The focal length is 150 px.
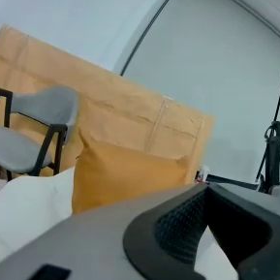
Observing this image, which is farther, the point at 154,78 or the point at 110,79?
the point at 154,78

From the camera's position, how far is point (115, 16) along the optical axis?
976 mm

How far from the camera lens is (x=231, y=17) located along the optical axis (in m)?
1.052

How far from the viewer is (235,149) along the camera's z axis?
126.0cm

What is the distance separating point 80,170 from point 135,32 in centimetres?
108.7

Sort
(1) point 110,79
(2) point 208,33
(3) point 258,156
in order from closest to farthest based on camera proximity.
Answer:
(1) point 110,79 < (2) point 208,33 < (3) point 258,156

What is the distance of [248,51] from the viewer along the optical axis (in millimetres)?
1091

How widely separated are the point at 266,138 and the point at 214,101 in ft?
1.952

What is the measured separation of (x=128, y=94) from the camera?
1.004 m

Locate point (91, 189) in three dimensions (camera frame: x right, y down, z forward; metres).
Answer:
(-0.120, 0.118, 0.378)

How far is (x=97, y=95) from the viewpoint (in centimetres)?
101.2

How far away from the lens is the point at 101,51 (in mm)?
1019

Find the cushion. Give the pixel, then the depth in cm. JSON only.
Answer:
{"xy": [129, 162], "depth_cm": 40.0}

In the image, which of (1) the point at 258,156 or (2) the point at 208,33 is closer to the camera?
(2) the point at 208,33

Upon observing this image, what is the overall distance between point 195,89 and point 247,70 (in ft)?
2.209

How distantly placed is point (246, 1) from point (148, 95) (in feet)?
5.653

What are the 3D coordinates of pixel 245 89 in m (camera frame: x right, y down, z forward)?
(1.048, -0.509, 1.161)

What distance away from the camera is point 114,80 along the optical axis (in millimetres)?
994
